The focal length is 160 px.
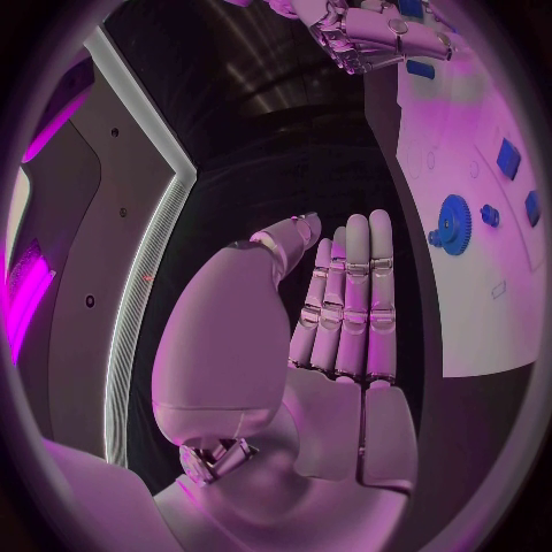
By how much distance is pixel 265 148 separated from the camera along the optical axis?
1.169 m

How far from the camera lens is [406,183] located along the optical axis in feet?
0.833

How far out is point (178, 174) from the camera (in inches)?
52.92

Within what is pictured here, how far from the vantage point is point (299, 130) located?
1.099 metres

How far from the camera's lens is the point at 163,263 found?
115.3 centimetres

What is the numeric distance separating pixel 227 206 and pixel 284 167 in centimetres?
47.9

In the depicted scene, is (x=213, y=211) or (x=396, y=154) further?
(x=213, y=211)

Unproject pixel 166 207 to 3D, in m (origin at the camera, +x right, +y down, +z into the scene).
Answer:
(-1.055, -0.525, 1.200)

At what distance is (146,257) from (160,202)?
444 mm

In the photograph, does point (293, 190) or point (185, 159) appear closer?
point (293, 190)

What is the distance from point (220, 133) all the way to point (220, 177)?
0.427 m

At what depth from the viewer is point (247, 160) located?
120.6 centimetres

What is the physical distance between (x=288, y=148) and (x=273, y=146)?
0.527ft

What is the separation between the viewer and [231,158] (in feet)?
4.341

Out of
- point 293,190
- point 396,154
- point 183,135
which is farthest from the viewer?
point 183,135

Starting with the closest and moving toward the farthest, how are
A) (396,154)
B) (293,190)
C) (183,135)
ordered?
(396,154) < (293,190) < (183,135)

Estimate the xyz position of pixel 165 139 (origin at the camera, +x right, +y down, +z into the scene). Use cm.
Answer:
(-123.9, -120.9, 119.5)

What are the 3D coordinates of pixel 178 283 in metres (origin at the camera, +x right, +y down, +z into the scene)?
(-0.708, 0.038, 0.986)

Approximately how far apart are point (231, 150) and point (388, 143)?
1.551 m

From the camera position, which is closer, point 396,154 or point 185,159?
point 396,154

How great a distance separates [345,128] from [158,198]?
1.697 m

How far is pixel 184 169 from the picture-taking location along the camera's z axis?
1.403 m

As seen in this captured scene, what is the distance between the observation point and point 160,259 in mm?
1144
